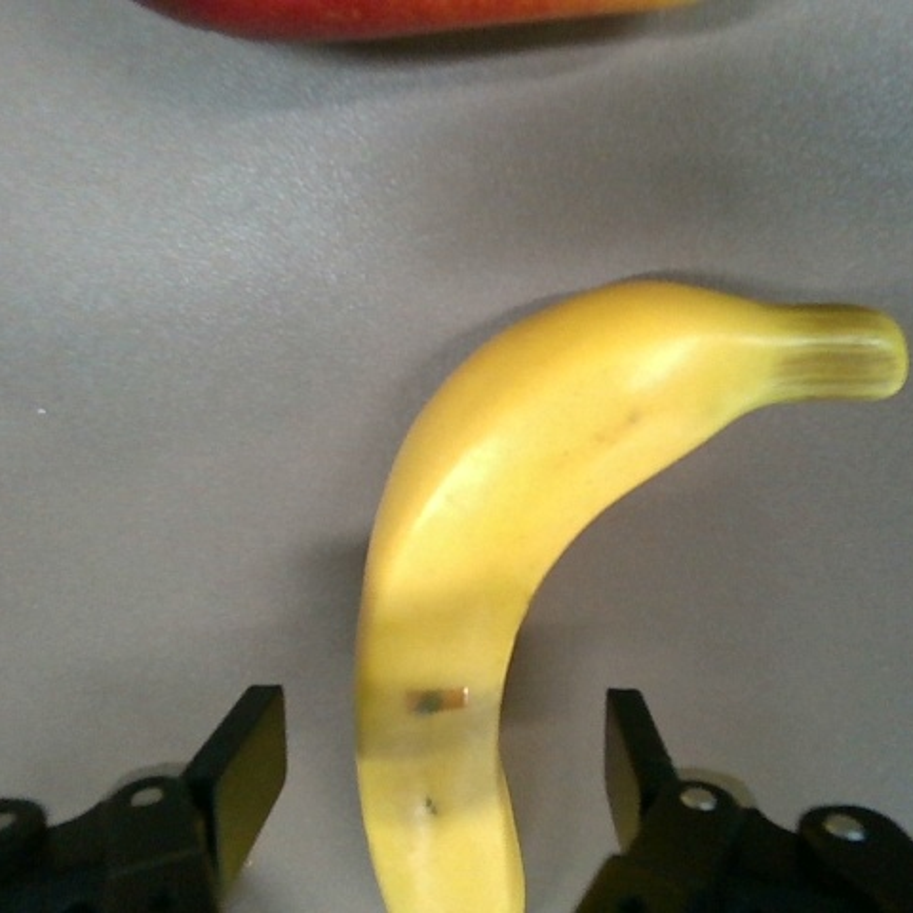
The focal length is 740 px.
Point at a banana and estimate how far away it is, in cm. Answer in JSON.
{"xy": [607, 385], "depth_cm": 13.0}
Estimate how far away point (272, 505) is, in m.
0.176
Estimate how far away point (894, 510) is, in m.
0.167
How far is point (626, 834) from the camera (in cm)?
13.1
